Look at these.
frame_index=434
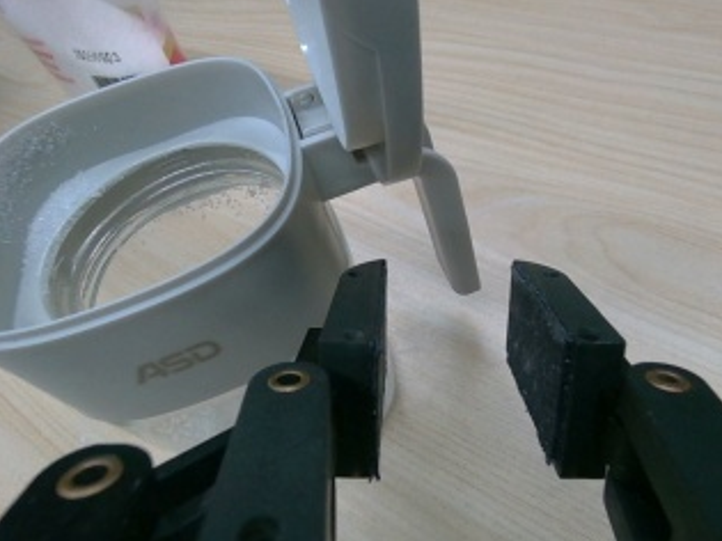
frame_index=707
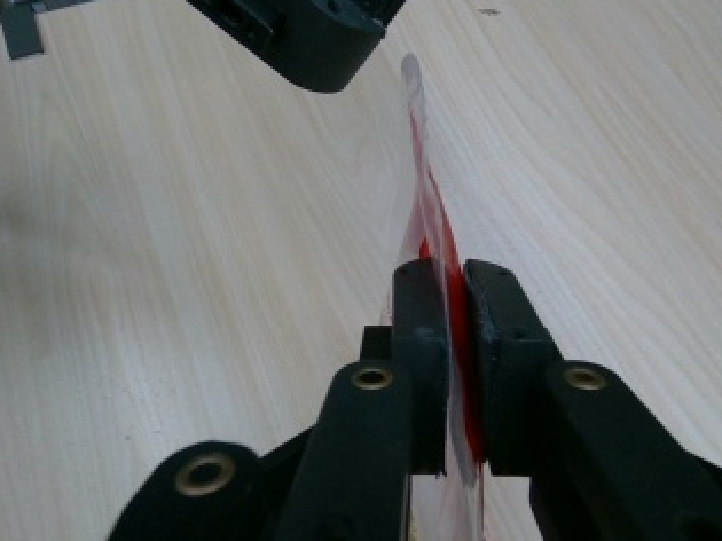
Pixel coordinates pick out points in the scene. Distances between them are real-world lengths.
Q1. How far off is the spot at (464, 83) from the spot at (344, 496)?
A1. 33.4 cm

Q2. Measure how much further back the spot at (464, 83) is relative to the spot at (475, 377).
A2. 25.7 cm

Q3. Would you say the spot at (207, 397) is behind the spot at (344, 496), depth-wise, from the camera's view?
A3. yep

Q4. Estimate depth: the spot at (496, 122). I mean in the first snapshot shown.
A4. 24.8 cm

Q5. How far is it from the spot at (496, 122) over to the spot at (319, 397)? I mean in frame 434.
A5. 21.7 cm

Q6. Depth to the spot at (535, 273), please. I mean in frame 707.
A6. 28.8 cm

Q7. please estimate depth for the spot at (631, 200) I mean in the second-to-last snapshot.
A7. 20.1 cm

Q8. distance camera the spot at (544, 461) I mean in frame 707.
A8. 7.1 cm

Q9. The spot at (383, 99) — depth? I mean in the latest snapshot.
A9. 33.4 cm

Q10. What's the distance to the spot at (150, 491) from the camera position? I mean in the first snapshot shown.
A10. 6.1 cm

